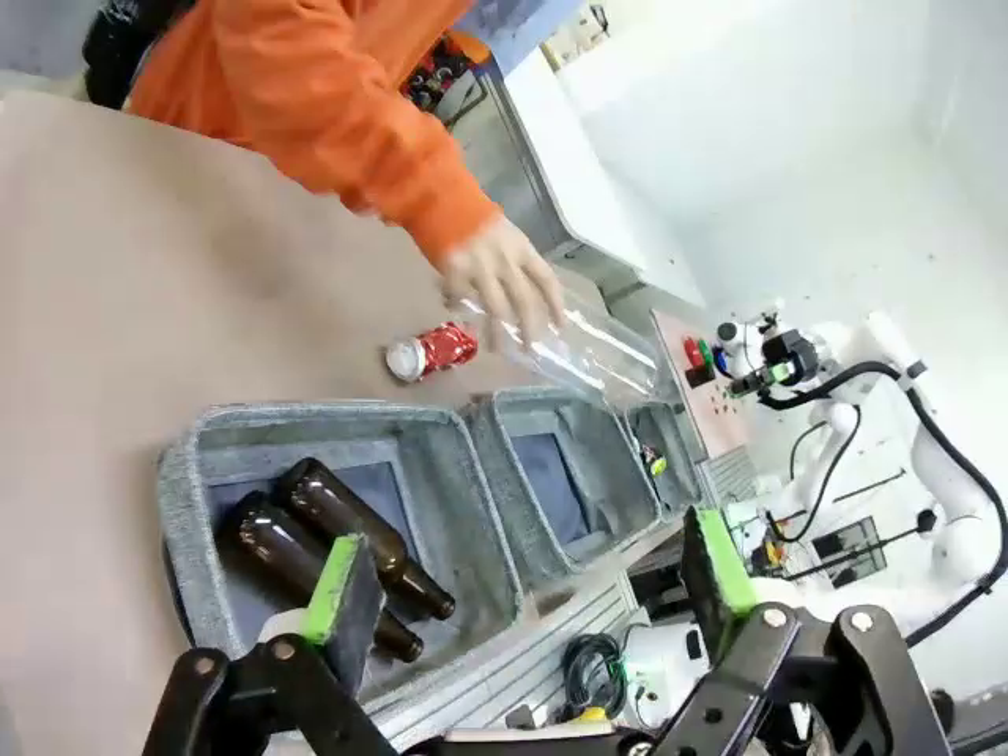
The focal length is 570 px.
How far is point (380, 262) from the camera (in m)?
0.68
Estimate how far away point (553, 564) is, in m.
0.56
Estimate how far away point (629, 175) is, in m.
2.56
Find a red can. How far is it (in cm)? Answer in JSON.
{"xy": [446, 347], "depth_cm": 64.9}
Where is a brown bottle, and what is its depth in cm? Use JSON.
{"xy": [309, 489], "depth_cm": 41.1}
